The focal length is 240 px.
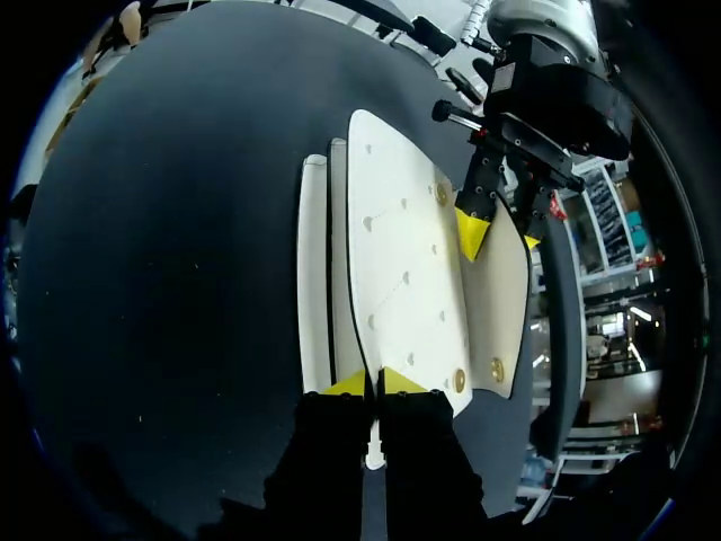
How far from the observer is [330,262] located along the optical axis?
15.8 centimetres

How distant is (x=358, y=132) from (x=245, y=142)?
0.090 m

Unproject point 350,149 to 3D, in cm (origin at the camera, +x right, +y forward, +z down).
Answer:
(-1.3, 11.6, -7.1)

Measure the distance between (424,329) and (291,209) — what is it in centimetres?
11.8

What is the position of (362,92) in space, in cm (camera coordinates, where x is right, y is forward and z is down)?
(-1.5, 22.9, -23.1)

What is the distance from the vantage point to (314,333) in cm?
14.4

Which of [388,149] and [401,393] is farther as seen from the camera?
[388,149]

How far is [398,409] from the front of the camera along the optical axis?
0.238 feet

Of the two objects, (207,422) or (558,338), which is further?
(558,338)

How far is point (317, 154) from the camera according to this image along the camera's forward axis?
172mm

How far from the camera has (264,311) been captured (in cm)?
13.0

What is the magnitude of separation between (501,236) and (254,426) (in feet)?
0.681

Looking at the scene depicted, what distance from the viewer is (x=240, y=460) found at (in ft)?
0.314

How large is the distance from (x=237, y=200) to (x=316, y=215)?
5.7 centimetres

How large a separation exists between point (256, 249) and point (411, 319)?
102 mm

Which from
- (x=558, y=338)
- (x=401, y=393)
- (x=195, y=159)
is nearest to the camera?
(x=401, y=393)

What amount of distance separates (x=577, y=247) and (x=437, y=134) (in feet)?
9.482

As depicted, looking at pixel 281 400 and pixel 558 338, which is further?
pixel 558 338

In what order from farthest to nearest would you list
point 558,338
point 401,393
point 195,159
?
point 558,338 > point 195,159 > point 401,393

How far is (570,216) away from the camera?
7.172ft

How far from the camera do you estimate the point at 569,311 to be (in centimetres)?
73.8

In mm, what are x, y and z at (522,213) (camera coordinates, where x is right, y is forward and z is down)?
(126, 170, -56)

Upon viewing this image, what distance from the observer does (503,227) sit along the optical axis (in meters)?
0.152
